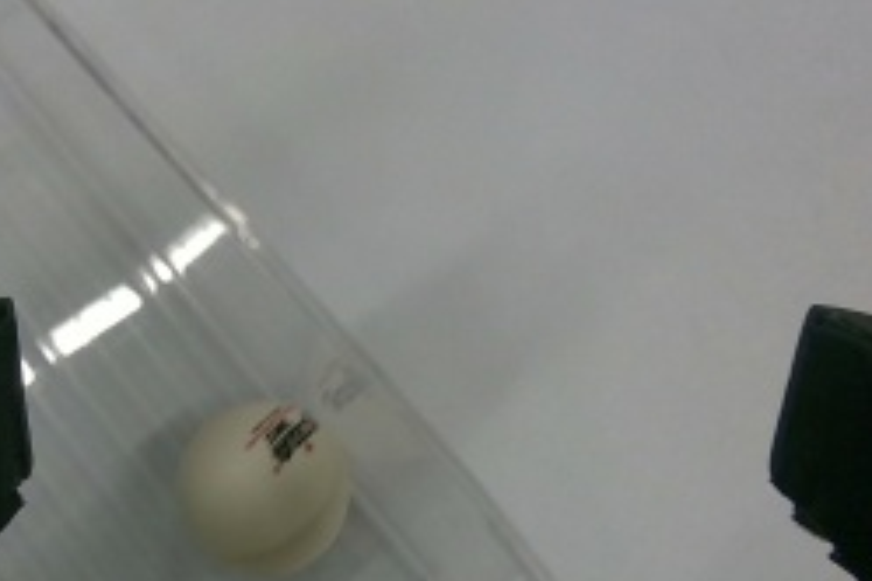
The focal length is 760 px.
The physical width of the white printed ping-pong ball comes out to thirty-seven millimetres.
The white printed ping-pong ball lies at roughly one hundred sixty-one millimetres from the camera.
